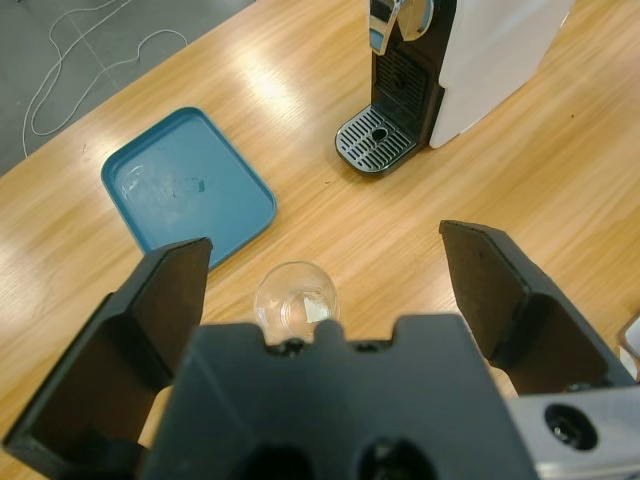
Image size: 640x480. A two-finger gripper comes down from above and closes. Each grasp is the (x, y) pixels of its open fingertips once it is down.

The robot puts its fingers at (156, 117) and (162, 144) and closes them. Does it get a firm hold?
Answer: Yes

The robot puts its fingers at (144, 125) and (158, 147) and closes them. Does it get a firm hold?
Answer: Yes

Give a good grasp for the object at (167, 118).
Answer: [[124, 235], [142, 222]]

